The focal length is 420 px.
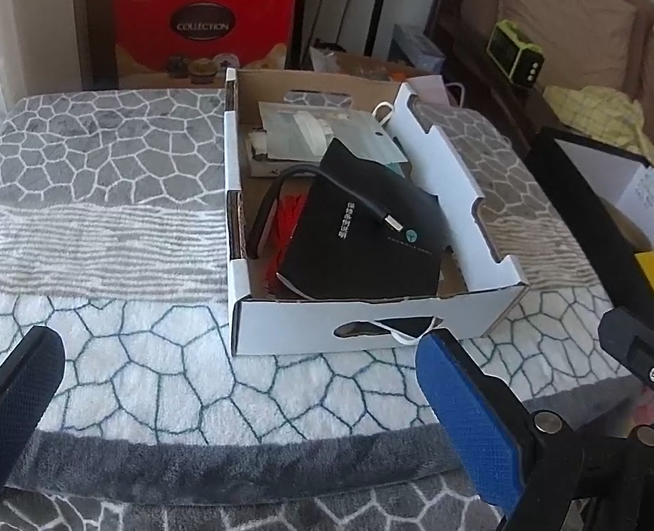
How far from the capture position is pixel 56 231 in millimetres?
276

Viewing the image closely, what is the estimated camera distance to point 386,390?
259mm

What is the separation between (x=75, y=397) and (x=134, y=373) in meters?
0.04

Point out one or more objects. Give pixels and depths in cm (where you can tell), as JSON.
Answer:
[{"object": "clear plastic bag", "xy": [324, 133]}, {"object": "black pouch", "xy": [362, 236], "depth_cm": 28.4}, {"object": "black USB cable", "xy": [342, 188]}, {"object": "white cardboard tray", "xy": [379, 328], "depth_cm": 24.9}]

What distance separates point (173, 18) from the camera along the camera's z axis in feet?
2.01

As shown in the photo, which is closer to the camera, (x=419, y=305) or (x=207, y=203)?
(x=419, y=305)

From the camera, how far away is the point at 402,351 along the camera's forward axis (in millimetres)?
280

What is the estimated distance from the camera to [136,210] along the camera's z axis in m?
0.31

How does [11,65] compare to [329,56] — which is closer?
[11,65]

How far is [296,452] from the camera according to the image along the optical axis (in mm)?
221

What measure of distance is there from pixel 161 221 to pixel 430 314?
0.684 ft

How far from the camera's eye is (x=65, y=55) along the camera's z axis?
1.671 feet

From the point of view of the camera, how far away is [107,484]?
0.18m

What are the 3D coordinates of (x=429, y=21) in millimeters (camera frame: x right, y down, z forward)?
(357, -737, 1141)

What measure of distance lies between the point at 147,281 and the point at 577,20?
1.26 m

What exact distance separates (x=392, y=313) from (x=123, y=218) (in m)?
0.21

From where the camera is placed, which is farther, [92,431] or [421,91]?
[421,91]

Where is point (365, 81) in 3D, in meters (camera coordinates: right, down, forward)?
(0.044, -0.181, 0.395)
